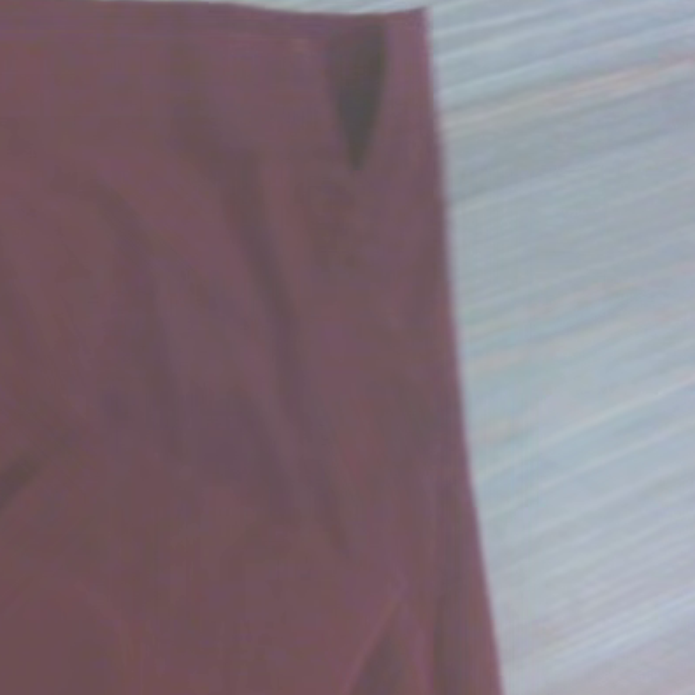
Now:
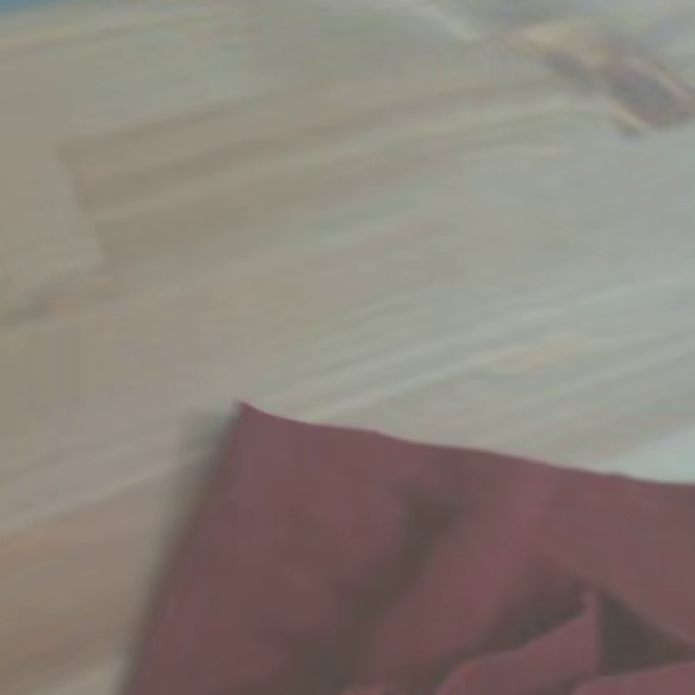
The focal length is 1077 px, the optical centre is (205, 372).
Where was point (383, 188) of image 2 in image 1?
out of view
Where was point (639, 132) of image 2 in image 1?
out of view
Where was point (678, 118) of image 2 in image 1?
out of view
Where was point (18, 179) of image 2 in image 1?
out of view
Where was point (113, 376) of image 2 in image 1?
out of view
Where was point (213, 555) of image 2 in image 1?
out of view
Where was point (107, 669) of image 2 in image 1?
out of view
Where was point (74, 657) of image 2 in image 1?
out of view
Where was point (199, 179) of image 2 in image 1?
out of view
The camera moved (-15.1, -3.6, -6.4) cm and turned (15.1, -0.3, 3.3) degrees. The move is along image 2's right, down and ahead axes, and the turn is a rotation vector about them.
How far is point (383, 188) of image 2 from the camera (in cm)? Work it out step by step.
In image 1: out of view, so can't triangulate
Depth ≈ 35.4 cm
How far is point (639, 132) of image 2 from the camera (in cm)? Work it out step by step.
In image 1: out of view, so can't triangulate
Depth ≈ 37.5 cm
